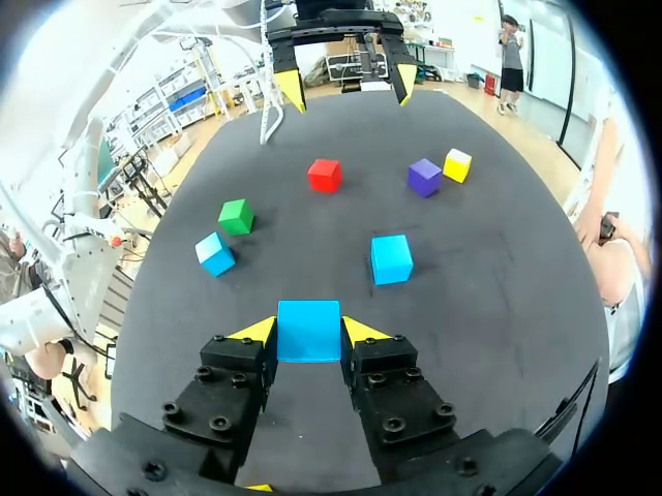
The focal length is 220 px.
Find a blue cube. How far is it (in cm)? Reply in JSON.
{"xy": [391, 255], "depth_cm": 16.6}
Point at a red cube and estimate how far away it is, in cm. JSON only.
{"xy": [325, 175], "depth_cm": 24.6}
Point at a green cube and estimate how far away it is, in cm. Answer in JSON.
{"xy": [235, 219], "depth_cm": 23.1}
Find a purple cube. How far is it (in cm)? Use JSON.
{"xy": [424, 180], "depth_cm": 21.8}
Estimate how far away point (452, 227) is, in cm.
20.2
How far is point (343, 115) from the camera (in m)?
0.409
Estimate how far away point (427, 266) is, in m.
0.184
